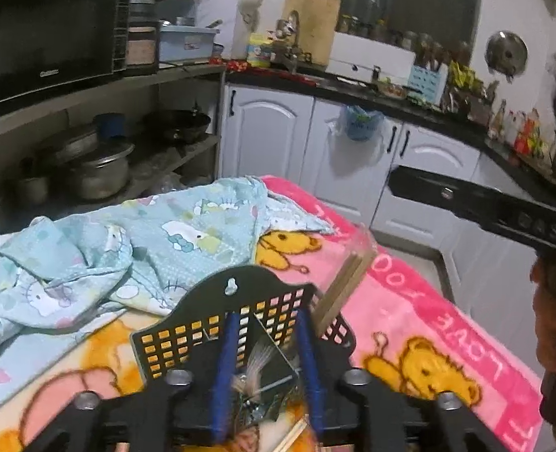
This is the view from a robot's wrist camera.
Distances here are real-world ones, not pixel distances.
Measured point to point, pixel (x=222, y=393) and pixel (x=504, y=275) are 114.7 centimeters apart.
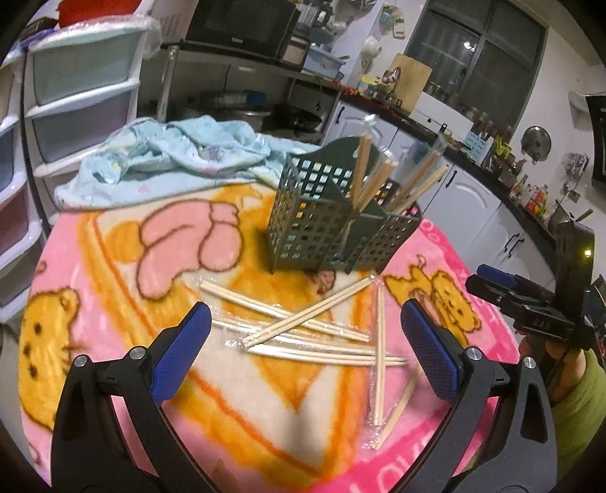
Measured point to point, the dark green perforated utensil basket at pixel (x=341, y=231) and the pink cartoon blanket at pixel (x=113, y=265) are 26.3 centimeters apart.
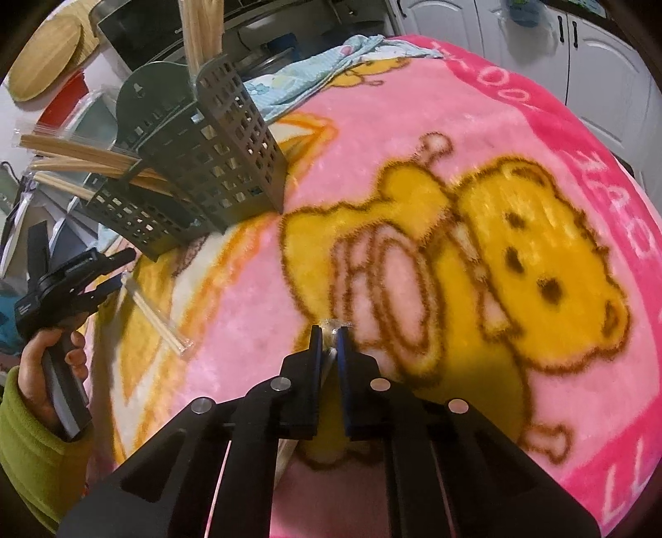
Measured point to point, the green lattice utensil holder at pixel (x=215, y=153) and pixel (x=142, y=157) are 5.5 centimeters apart.
